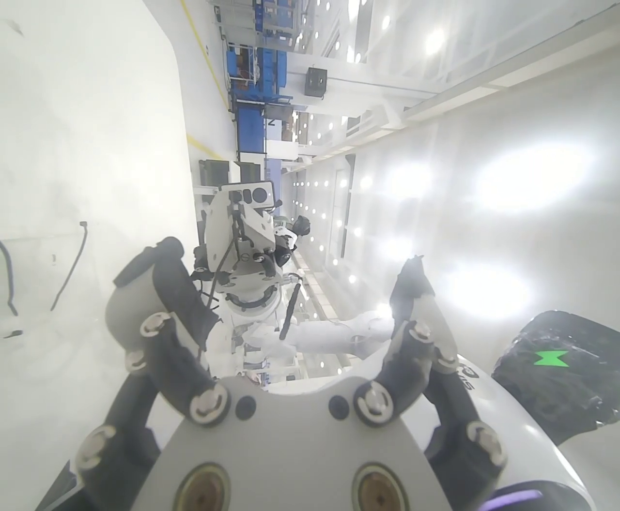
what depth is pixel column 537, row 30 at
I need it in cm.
191.5
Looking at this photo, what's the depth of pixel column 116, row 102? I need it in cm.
30.4
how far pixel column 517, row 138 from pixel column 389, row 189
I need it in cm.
199.8
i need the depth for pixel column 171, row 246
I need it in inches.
4.1
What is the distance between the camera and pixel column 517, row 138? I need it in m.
2.028
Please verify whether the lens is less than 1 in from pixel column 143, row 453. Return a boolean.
False
